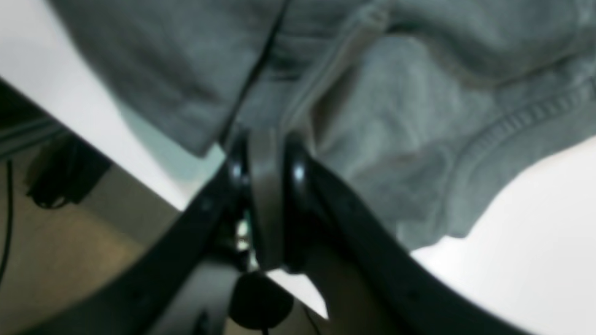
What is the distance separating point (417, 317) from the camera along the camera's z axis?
53 mm

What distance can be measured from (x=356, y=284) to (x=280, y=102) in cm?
7.4

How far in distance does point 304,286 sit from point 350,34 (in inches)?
5.03

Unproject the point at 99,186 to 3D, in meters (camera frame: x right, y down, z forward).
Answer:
(-0.487, 0.046, 0.794)

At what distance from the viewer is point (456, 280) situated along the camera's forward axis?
0.657 feet

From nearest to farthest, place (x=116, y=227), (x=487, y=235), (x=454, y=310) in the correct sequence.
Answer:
(x=454, y=310)
(x=487, y=235)
(x=116, y=227)

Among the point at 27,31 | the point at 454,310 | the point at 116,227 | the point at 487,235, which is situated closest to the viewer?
the point at 454,310

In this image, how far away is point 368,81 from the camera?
0.429 ft

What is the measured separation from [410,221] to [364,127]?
0.05 meters

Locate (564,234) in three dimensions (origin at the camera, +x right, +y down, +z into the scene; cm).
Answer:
(15.7, 4.0, 20.5)

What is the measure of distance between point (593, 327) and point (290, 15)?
29.6 centimetres

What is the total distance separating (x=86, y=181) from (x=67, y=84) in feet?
2.44

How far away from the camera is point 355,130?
133 millimetres

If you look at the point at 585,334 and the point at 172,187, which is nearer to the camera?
the point at 172,187

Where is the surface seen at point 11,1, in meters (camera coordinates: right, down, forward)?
(-0.105, -0.061, 0.119)

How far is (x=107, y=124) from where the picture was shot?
138 millimetres

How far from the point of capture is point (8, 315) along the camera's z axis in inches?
33.68

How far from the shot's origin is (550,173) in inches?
7.39

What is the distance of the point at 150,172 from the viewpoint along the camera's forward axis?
0.15 meters

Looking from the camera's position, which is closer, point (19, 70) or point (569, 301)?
point (19, 70)

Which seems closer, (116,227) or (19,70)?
(19,70)

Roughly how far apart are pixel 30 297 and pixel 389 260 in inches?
44.51

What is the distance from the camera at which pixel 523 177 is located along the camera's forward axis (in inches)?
7.27
